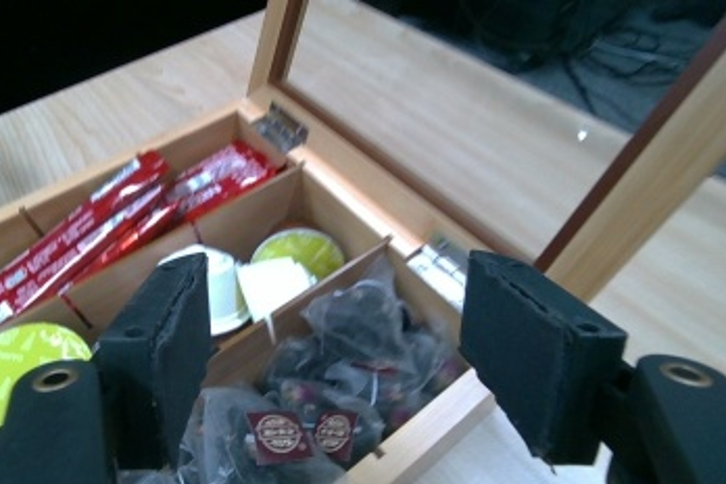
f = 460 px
**Looking at the picture, what's the actual width of the maroon tag at (280, 439), in millimetres? Format: JSON**
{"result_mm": 17}

**Depth-wise, which is further back, the maroon tag at (280, 439) or the metal hinge at (280, 130)? Format: JSON**
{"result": "metal hinge"}

**how far is the box at (343, 190) from the metal hinge at (280, 130) in real life
I need it in millimetres. Format: JSON**
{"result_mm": 64}

